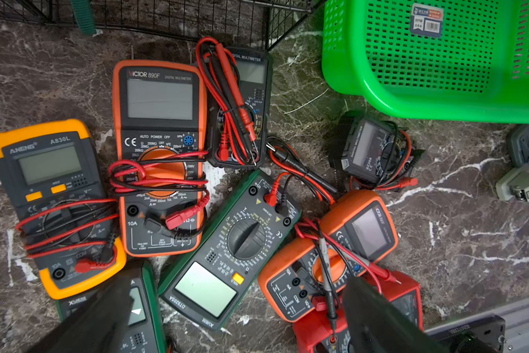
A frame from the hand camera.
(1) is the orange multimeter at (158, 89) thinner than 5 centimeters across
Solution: Nope.
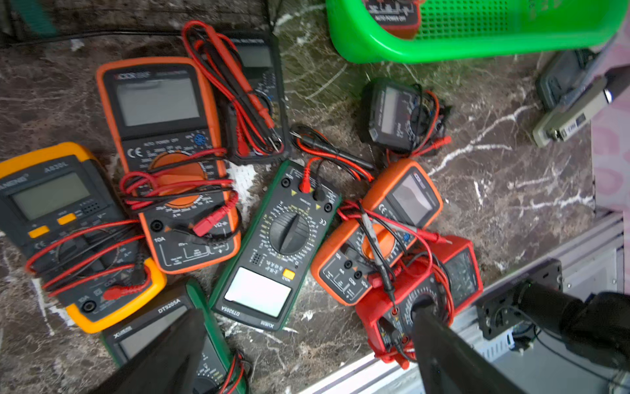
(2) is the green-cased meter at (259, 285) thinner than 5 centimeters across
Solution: Nope.
